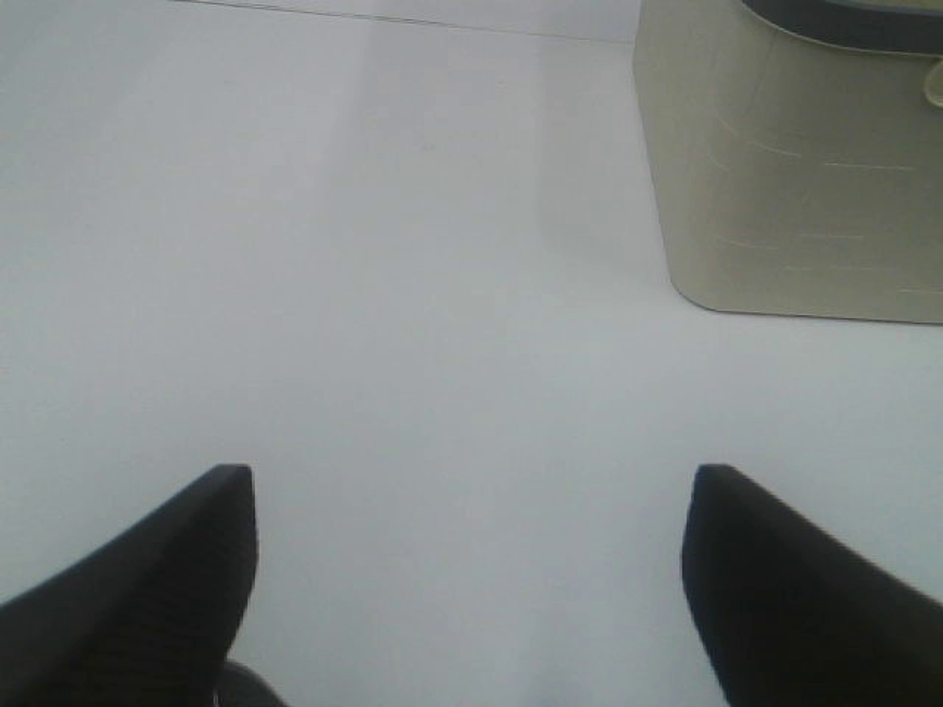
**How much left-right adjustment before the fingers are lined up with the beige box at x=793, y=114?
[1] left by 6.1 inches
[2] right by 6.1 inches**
2

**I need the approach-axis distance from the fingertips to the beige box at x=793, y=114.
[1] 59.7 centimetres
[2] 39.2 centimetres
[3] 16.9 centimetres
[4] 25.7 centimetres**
4

